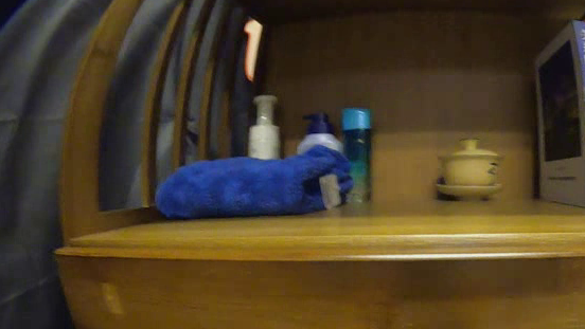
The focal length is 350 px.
Query: what is distance of the blue towel at x=249, y=185 to the camera
(a) 7.3 inches (b) 12.1 inches
Result: b
Query: Next: the countertop at x=421, y=234 or the lidded tan cup at x=470, y=168, which is closer to the camera?
(a) the countertop (b) the lidded tan cup
Result: a
Query: I need to know: is the teal can at x=356, y=151 over 40 inches from the camera?
(a) No (b) Yes
Result: a
